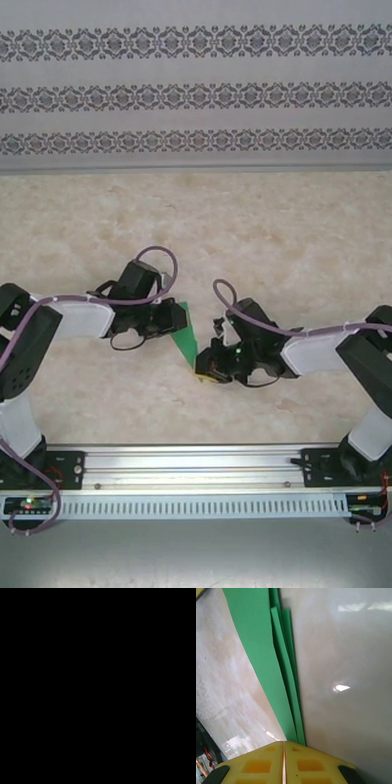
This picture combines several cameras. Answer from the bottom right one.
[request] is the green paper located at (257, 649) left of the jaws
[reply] Yes
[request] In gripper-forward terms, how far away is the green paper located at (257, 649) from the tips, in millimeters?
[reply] 12
